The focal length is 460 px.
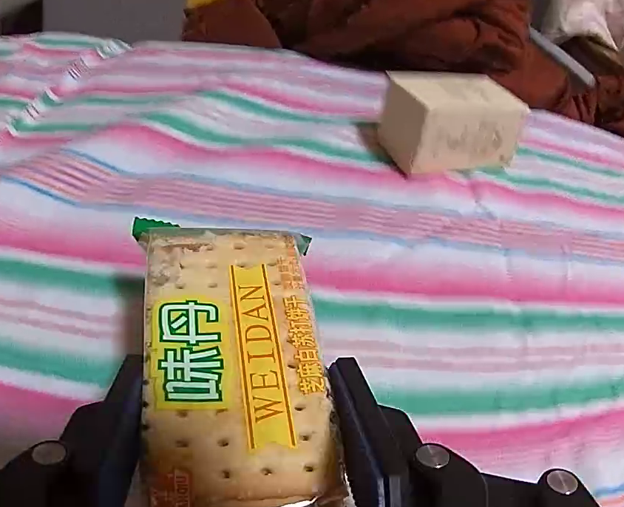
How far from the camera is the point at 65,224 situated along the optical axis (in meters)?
0.20

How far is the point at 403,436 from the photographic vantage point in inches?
3.42

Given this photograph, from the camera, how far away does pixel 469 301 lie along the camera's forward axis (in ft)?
0.69

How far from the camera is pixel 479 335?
196 millimetres

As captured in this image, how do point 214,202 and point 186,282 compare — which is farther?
point 214,202

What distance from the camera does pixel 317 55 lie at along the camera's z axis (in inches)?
16.33

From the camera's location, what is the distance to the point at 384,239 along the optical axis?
0.24 meters

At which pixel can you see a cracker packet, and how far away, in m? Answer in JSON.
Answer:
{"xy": [234, 371], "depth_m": 0.106}

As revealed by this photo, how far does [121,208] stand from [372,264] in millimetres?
128

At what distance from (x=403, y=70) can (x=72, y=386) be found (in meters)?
0.39

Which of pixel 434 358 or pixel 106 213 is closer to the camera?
pixel 434 358

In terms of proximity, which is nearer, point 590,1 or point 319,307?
point 319,307

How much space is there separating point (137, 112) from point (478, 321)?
245 millimetres

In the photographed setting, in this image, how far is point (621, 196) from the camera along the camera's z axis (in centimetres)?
33.3

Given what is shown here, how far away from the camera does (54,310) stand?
0.532 ft

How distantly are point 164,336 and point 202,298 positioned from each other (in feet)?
0.05

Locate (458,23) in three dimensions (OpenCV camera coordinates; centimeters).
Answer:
(13.8, -20.2, 35.6)

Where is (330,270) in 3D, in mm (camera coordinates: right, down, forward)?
(8, 8, 211)
